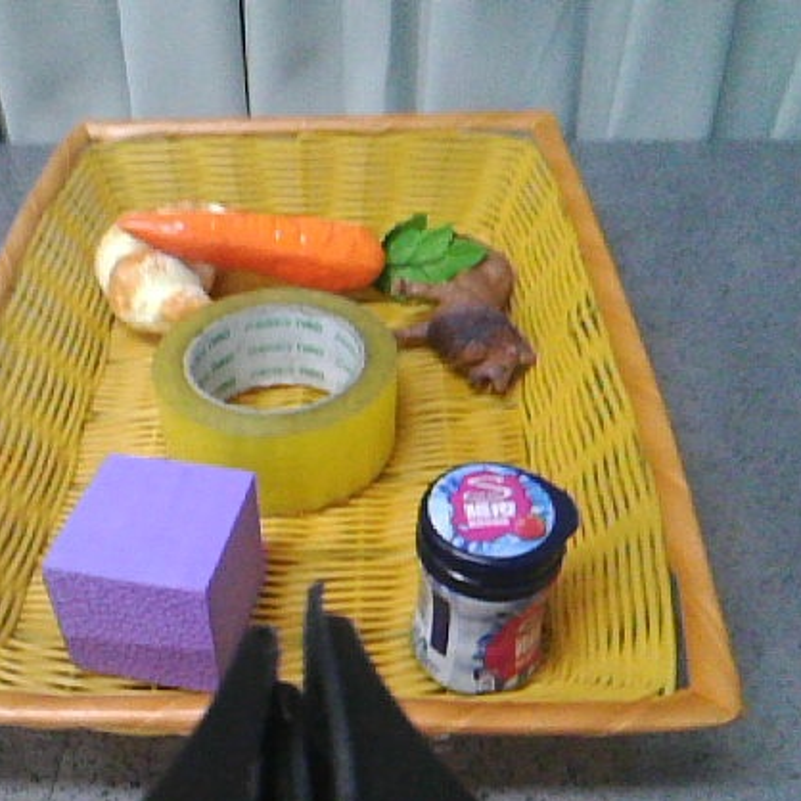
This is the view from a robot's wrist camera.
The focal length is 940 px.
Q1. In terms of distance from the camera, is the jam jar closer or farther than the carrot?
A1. closer

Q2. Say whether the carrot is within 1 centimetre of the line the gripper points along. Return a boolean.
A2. false

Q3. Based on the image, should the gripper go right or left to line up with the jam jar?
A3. right

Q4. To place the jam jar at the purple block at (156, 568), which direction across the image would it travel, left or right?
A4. left

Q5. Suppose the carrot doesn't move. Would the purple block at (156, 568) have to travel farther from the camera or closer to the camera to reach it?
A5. farther

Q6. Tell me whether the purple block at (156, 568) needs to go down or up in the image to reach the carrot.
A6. up

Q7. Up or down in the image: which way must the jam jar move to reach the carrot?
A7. up

